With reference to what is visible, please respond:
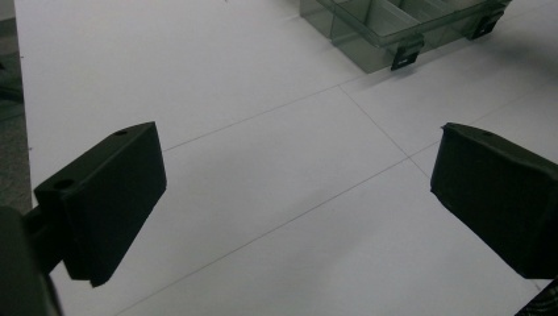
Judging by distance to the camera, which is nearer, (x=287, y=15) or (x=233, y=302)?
(x=233, y=302)

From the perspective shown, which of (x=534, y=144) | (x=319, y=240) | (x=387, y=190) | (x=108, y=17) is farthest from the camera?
(x=108, y=17)

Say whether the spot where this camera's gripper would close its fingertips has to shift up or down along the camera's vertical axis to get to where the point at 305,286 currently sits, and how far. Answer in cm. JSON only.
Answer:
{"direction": "down", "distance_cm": 7.8}

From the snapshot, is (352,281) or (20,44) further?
(20,44)

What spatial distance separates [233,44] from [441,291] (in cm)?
27.4

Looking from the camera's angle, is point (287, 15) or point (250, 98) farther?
point (287, 15)

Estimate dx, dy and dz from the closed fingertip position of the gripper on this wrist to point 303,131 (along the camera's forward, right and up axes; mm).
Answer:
(123, 15, 17)

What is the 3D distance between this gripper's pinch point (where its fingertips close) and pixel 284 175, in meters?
0.10

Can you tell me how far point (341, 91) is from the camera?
259 millimetres

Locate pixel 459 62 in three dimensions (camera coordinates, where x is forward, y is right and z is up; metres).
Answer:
(0.291, 0.185, 0.098)

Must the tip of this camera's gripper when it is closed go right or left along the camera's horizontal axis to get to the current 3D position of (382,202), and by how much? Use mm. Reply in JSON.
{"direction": "right", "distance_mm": 66}

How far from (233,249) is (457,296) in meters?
0.13

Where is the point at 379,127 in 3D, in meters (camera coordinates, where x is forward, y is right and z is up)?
(0.236, 0.083, 0.026)

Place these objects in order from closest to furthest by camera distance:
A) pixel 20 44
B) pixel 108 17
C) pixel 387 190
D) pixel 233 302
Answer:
pixel 233 302 < pixel 387 190 < pixel 20 44 < pixel 108 17

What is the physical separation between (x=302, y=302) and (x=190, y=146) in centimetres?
13.4

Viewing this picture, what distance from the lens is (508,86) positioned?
0.27 meters

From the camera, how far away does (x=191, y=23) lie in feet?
1.03

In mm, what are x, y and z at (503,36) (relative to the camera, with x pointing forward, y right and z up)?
(321, 254, 138)

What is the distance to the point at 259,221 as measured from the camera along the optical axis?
0.18 meters

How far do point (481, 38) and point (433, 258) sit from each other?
275mm

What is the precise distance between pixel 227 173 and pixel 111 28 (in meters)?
0.23

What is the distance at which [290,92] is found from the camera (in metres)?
0.26

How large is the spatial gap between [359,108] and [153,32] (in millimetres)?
230

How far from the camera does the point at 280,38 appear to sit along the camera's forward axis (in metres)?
0.30

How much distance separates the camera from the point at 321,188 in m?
0.20

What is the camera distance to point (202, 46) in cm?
29.0

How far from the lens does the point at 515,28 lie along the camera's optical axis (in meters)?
0.33
